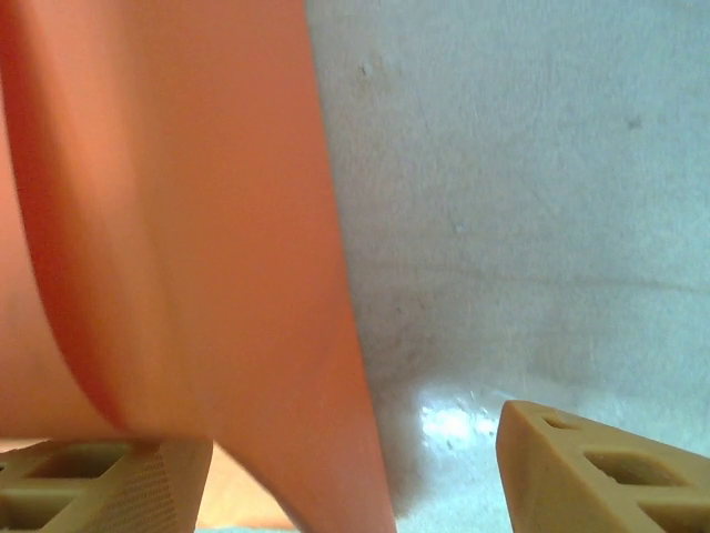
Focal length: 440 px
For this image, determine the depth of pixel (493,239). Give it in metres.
around 0.104 m
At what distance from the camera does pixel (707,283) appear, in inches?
around 3.7 in
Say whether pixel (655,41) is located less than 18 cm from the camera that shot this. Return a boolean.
true
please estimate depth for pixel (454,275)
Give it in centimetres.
around 10.7 cm
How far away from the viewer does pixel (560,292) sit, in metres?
around 0.102 m
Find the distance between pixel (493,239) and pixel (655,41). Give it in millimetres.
around 51 mm
